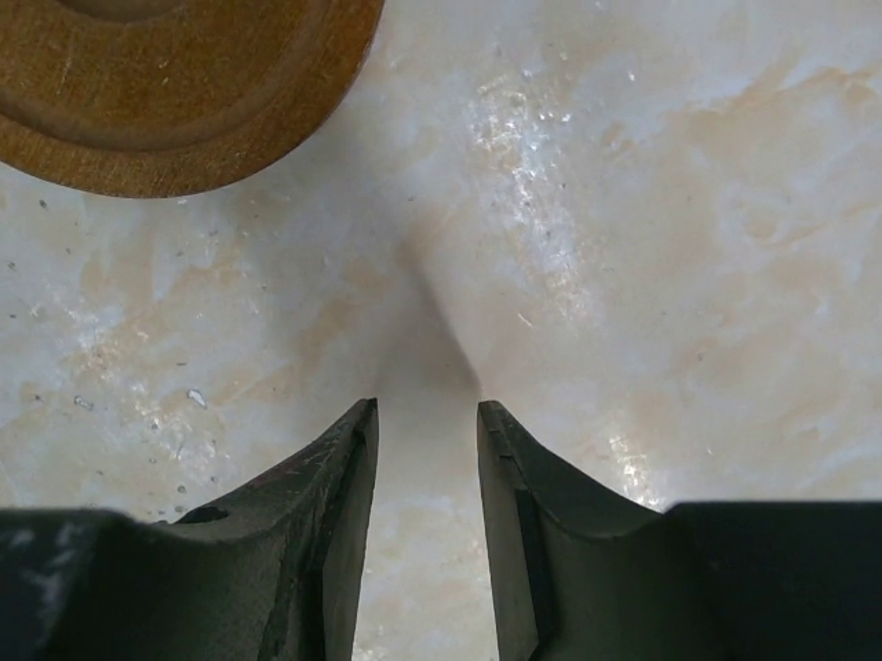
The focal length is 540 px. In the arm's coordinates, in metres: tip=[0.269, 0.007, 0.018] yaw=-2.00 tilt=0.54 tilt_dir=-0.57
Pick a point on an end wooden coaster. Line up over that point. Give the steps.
End wooden coaster: at (179, 83)
Spot straight below the gripper: (425, 397)
Error right in the picture ~ -0.052 m
Error up in the picture ~ 0.081 m
Picture right, in the arm's axes = (cos(yaw), sin(yaw)) = (cos(-2.00), sin(-2.00)) = (-0.416, -0.909)
Picture up, in the arm's axes = (-sin(yaw), cos(yaw)) = (0.909, -0.416)
Move = error right * picture right + error up * picture up = -0.052 * (-0.416, -0.909) + 0.081 * (0.909, -0.416) = (0.095, 0.014) m
Goal = tip + move = (0.269, 0.007) + (0.095, 0.014) = (0.364, 0.021) m
Distance to move = sqrt(0.095**2 + 0.014**2) = 0.096 m
Lined up to begin with (within 0.02 m)? 0.096 >= 0.02, so no
